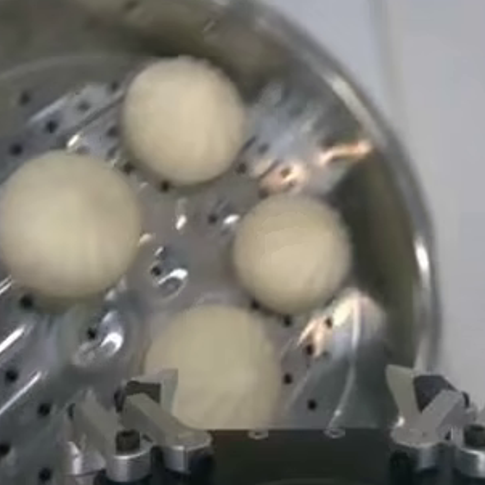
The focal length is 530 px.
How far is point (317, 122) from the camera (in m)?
0.347
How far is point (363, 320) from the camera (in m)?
0.336
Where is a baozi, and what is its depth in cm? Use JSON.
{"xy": [66, 224], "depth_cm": 25.0}
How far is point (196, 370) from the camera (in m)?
0.258
